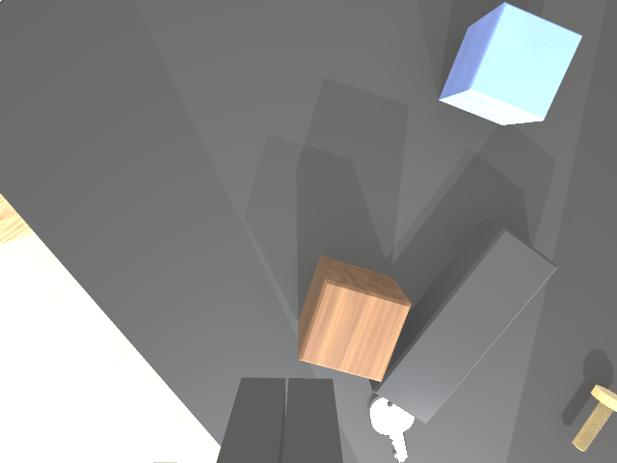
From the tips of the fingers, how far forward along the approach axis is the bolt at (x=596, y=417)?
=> 10 cm.
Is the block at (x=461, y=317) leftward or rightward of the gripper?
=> Right.
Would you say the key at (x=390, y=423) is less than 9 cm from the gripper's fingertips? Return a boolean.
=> False
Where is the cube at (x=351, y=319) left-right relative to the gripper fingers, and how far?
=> Right 3 cm.
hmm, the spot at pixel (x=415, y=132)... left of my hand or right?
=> Right.
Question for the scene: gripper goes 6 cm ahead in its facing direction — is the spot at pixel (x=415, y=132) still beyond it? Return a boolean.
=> True
